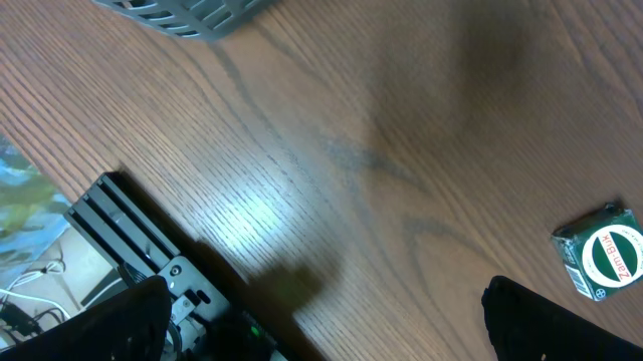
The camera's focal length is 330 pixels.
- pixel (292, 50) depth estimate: 12 inches.
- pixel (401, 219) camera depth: 12 inches.
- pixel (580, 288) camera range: 12 inches.
